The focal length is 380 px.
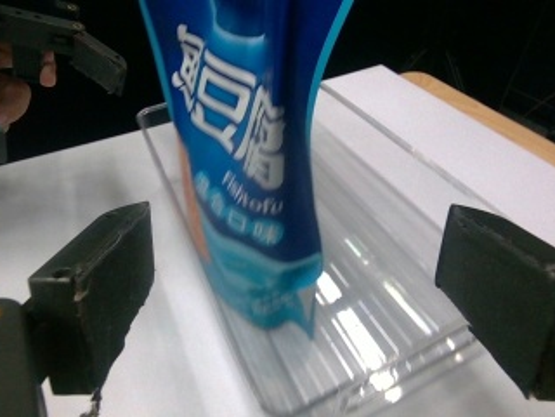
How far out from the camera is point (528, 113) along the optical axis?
1332 mm

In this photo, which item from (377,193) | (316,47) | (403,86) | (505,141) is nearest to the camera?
(316,47)

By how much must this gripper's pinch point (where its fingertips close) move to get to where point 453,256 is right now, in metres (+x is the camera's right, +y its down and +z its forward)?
(0.039, 0.005, -0.021)

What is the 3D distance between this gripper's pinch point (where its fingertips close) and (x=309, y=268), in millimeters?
76

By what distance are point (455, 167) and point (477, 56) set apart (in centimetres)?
122.4

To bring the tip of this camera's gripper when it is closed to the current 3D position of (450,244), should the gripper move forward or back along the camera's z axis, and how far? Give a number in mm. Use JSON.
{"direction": "back", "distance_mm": 21}

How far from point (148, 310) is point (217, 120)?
0.154 metres

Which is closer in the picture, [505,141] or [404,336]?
[404,336]

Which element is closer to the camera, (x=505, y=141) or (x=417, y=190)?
(x=417, y=190)

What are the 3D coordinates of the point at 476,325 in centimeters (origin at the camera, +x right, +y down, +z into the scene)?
(4.3, 2.6, 8.4)

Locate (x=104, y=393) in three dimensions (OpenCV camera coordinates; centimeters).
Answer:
(-10.3, 11.1, 22.0)

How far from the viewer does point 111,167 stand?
37.6 cm

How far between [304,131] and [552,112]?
57.77 inches

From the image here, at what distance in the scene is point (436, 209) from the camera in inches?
12.81

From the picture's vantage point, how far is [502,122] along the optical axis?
43.5cm

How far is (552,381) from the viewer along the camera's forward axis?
68 millimetres

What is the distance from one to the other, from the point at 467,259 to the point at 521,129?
0.420m

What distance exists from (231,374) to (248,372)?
11 mm

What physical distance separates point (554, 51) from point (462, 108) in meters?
1.037

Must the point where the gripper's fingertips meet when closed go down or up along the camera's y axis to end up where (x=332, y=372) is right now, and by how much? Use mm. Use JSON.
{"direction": "down", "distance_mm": 91}

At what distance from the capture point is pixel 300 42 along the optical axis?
0.407 feet

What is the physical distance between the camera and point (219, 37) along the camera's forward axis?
157 mm

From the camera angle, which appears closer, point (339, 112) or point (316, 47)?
point (316, 47)

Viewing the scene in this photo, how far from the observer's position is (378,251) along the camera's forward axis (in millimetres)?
293

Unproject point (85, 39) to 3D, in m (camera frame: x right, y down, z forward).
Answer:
(-0.124, -0.110, 0.236)

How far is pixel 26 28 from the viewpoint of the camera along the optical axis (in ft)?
0.739

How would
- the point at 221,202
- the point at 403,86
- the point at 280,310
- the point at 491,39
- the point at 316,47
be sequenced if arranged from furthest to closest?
the point at 491,39 > the point at 403,86 > the point at 280,310 > the point at 221,202 > the point at 316,47
